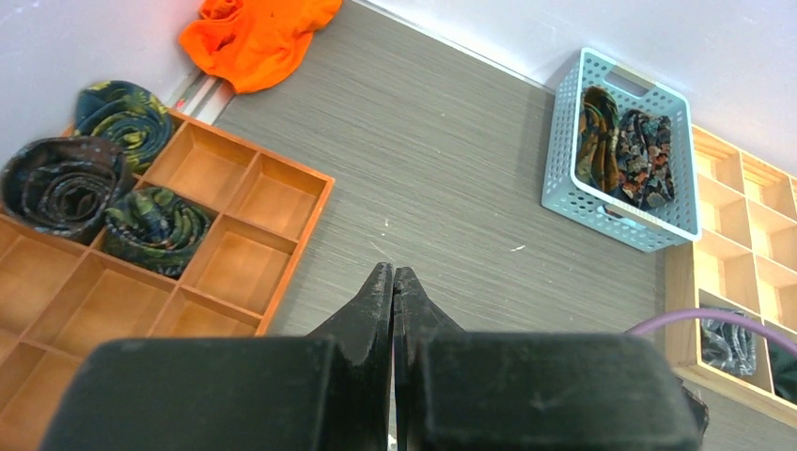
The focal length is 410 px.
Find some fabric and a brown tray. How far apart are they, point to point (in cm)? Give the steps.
Fabric: at (68, 176), depth ≈ 38.6 cm
Brown tray: at (81, 300), depth ≈ 37.8 cm
Difference across the image ≈ 11.9 cm
Depth difference = 38.6 - 37.8 = 0.8 cm
Distance = sqrt(difference across the image^2 + depth difference^2) = sqrt(11.9^2 + 0.8^2) = 11.9 cm
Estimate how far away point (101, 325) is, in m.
0.377
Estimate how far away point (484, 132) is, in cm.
62.8
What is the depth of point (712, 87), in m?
0.666
